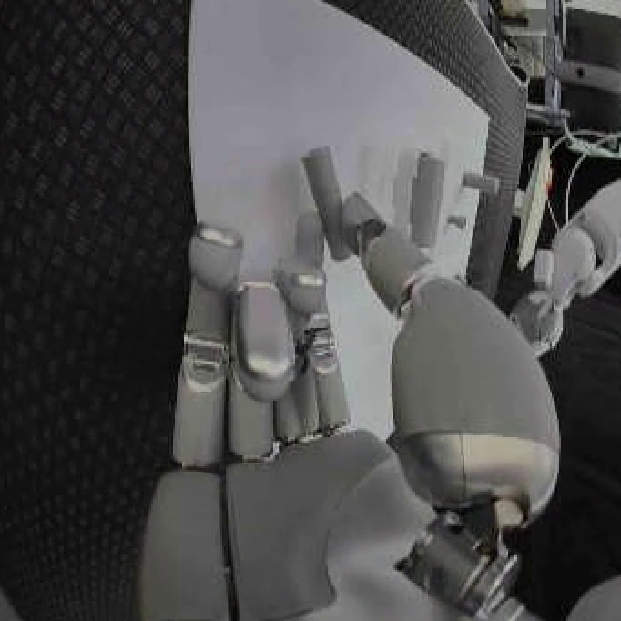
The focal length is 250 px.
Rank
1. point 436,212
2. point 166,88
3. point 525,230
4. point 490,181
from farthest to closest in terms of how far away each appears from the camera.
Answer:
point 525,230
point 490,181
point 436,212
point 166,88

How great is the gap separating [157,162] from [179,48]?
4.2 cm

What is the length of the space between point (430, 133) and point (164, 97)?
0.676ft

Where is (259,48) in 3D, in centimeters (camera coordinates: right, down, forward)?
(-2.9, -9.9, 9.1)

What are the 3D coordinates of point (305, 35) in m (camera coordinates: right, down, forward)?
(-0.008, -0.116, 0.099)

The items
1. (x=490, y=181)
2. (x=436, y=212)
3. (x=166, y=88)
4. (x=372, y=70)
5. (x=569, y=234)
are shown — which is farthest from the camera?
(x=569, y=234)

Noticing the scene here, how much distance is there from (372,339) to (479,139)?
0.271 metres

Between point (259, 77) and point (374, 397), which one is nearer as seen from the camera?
point (259, 77)

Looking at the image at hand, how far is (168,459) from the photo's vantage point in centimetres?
14.0

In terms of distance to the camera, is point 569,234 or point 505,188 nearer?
point 569,234

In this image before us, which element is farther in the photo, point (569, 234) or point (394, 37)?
point (569, 234)

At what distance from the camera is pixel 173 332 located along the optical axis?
0.396 feet

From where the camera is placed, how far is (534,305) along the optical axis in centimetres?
33.6

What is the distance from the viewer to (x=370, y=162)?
15.4 cm

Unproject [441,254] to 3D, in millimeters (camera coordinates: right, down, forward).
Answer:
(155, -53, 262)

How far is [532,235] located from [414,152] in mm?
1608

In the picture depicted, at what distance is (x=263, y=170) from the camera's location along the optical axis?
4.63 inches

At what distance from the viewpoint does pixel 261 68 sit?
9.6cm

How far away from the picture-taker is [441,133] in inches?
7.52

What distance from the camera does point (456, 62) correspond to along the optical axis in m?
0.178

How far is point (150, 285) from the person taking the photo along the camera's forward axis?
107 millimetres

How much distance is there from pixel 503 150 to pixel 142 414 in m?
0.596
